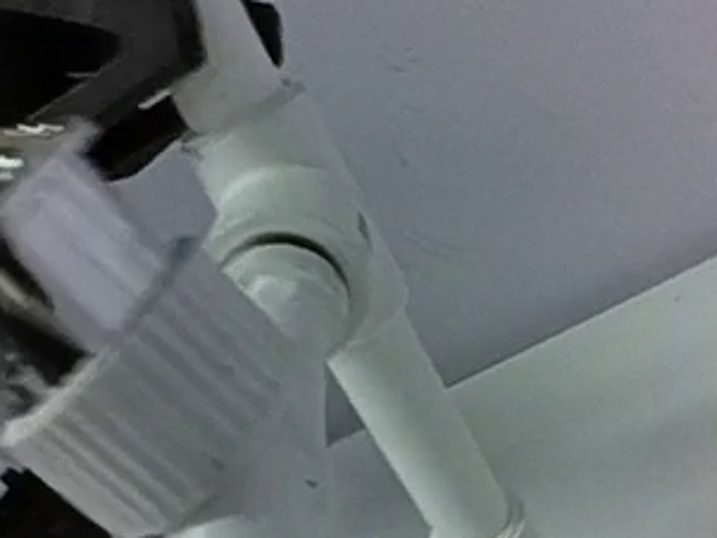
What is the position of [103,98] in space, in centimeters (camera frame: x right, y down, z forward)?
(-5.7, -3.8, 17.6)

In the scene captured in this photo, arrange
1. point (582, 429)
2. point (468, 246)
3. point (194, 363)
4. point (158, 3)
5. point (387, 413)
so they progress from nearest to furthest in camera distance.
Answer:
point (194, 363)
point (158, 3)
point (387, 413)
point (582, 429)
point (468, 246)

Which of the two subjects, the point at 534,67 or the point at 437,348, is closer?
the point at 534,67

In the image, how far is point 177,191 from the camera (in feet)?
1.96

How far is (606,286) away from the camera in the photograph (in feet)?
2.18

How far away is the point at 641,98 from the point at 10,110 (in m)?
0.53

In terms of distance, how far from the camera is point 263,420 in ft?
0.48

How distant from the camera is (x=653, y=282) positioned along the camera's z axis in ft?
2.19

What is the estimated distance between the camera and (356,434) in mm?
661

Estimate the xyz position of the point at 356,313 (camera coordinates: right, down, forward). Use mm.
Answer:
(-1, 10, 194)

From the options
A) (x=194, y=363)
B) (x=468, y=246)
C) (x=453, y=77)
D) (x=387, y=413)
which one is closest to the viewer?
(x=194, y=363)

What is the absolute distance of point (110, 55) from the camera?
0.599 feet

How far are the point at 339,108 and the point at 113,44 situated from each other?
0.42 meters

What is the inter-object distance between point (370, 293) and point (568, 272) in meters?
0.48

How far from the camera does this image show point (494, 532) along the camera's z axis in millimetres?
251

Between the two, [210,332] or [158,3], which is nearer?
[210,332]

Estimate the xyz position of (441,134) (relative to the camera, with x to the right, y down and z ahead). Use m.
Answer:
(0.061, -0.100, 0.604)

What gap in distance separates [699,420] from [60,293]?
457mm

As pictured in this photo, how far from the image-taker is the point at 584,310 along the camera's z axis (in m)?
0.67

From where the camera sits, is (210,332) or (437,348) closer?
(210,332)

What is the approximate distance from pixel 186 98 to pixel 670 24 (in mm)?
513

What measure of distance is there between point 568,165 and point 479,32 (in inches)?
4.98

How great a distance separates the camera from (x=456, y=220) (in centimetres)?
63.0
